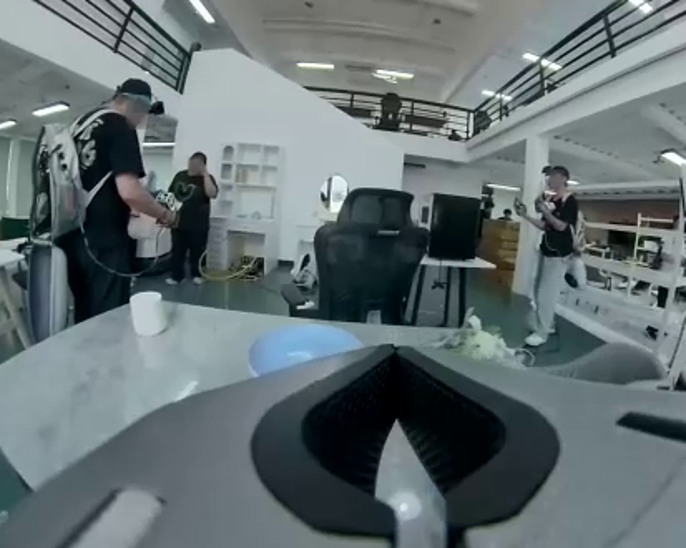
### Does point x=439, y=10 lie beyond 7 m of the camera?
No.

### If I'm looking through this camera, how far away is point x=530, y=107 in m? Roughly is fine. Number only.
2.3

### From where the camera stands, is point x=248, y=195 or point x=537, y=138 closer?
point x=537, y=138

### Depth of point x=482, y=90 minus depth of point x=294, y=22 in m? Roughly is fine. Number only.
0.6

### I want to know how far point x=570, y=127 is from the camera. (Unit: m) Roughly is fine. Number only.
1.9

